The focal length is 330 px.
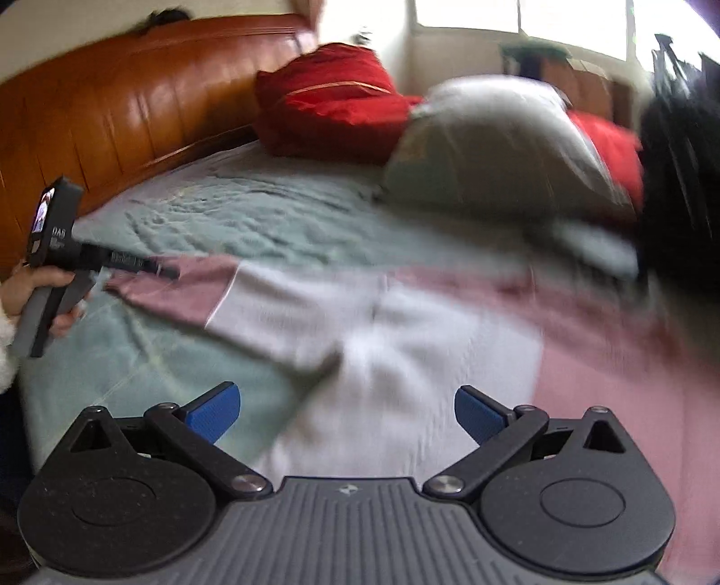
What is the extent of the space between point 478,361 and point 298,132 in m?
0.79

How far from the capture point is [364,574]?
0.04 m

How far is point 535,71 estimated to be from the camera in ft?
3.73

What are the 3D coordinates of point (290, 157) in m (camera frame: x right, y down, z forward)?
(-0.166, -0.428, 0.865)

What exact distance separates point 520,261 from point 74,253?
522mm

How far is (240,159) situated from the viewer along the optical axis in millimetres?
936

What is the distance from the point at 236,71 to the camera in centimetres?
97.8

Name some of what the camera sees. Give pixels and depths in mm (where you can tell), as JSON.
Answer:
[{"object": "grey pillow", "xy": [495, 149], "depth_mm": 478}, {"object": "black backpack", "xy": [680, 189]}, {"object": "wooden headboard", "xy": [113, 113], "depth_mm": 697}, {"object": "red pillow", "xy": [333, 104], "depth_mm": 785}, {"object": "teal bedspread", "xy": [234, 212], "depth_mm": 572}]

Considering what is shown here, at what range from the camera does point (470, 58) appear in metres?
1.66

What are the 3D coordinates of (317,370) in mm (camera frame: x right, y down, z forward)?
(-27, 51, 278)

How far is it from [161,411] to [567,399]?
0.916 ft

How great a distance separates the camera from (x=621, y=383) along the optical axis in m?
0.23

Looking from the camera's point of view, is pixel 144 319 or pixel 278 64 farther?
pixel 278 64

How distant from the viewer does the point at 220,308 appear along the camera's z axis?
13.54 inches

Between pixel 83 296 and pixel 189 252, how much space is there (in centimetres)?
20.3

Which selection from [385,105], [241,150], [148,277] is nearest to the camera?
[148,277]

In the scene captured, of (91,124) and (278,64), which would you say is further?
(278,64)

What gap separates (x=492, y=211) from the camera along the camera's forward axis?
19.59 inches
